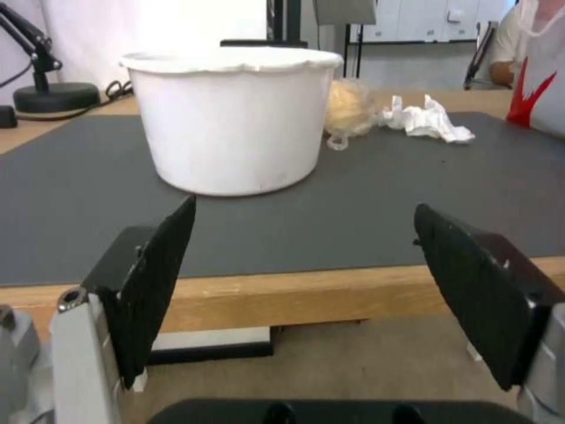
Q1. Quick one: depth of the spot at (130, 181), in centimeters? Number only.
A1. 31.0

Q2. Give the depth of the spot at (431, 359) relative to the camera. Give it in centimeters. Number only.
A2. 112.3

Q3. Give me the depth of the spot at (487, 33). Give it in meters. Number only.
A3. 1.920

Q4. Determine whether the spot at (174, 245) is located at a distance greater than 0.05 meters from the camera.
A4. Yes

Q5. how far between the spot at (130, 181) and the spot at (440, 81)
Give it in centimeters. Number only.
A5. 335.6

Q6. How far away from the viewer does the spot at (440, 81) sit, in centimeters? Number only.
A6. 294.9

